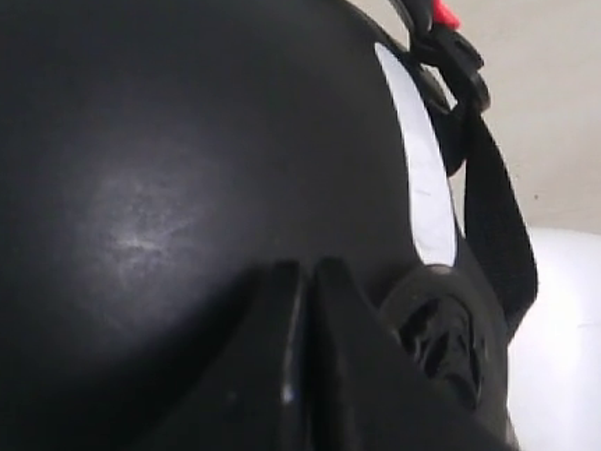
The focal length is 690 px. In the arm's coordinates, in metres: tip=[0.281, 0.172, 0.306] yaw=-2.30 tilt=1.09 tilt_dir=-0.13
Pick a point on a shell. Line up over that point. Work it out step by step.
Shell: at (116, 127)
Where the gripper would land: (306, 309)
Offset right in the picture ≈ -0.002 m
Offset up in the picture ≈ 0.022 m
Picture right, in the arm's axes = (cos(yaw), sin(yaw)) = (cos(-2.30), sin(-2.30)) = (-0.666, -0.746)
Picture up, in the arm's axes = (-sin(yaw), cos(yaw)) = (0.746, -0.666)
Move = offset right × picture right + offset up × picture up = -0.002 × (-0.666, -0.746) + 0.022 × (0.746, -0.666) = (0.018, -0.013) m
Goal = tip + move = (0.281, 0.172) + (0.018, -0.013) = (0.299, 0.159) m
Distance to move = √(0.018² + (-0.013)²) = 0.022 m
Already lined up (within 0.02 m)? 0.022 ≥ 0.02, so no
